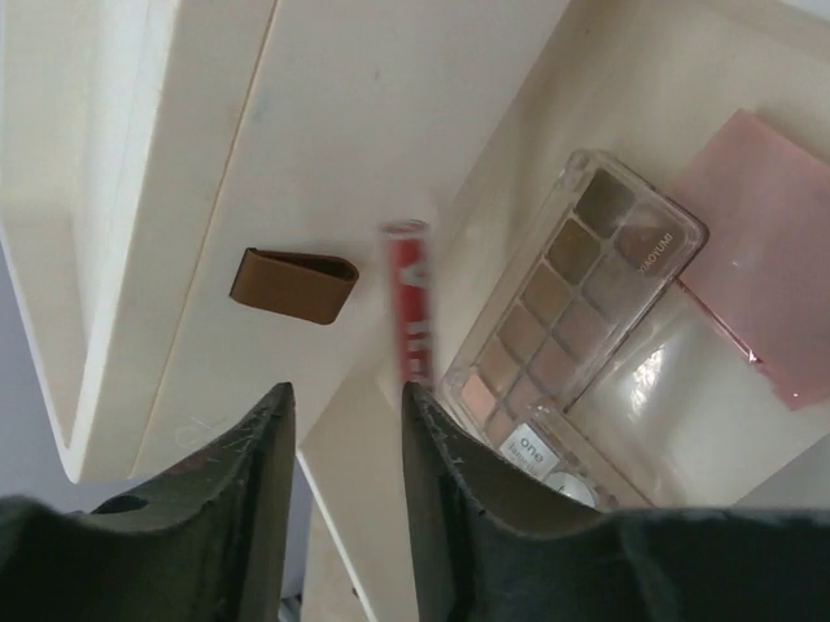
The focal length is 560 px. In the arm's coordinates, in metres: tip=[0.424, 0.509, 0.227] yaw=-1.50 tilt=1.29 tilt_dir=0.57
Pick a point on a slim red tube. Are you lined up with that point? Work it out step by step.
Slim red tube: pixel (411, 298)
Where the gripper would land, going straight down: (606, 393)
Error right in the picture: about -0.010 m
Error up in the picture: about 0.029 m
Picture right, in the arm's axes = (cos(yaw), sin(yaw)) = (cos(-1.50), sin(-1.50)) = (0.071, -0.997)
Picture up, in the arm's axes = (-sin(yaw), cos(yaw)) = (0.997, 0.071)
Move = error right * picture right + error up * picture up = -0.010 * (0.071, -0.997) + 0.029 * (0.997, 0.071) = (0.028, 0.012) m
Target = tip + move = (0.424, 0.509) + (0.028, 0.012) = (0.452, 0.521) m
Length of the move = sqrt(0.028^2 + 0.012^2) = 0.030 m
Lined up (within 0.02 m)? 0.030 >= 0.02, so no
